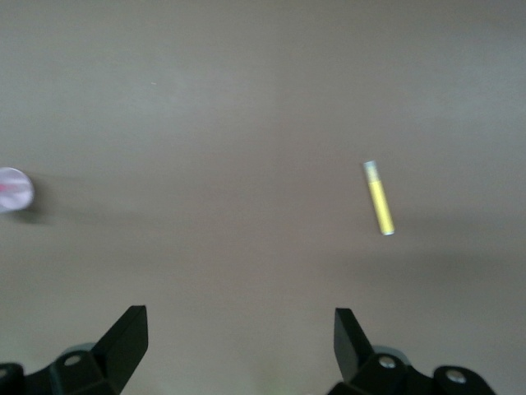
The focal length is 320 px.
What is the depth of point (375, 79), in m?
0.52
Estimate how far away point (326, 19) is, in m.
0.51
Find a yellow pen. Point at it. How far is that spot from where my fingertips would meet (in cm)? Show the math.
Where the fingertips would meet: pixel (244, 314), depth ≈ 16.4 cm
Yellow pen: pixel (370, 166), depth ≈ 54.1 cm
Ahead = object depth − fingertip depth = 54.1 − 16.4 = 37.7 cm
Right of the fingertips ≈ 19.0 cm
Down from the fingertips ≈ -11.4 cm
Total distance = √(ahead² + right² + down²) = √(37.7² + 19.0² + (-11.4)²) = 43.7 cm
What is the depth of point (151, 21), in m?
0.54
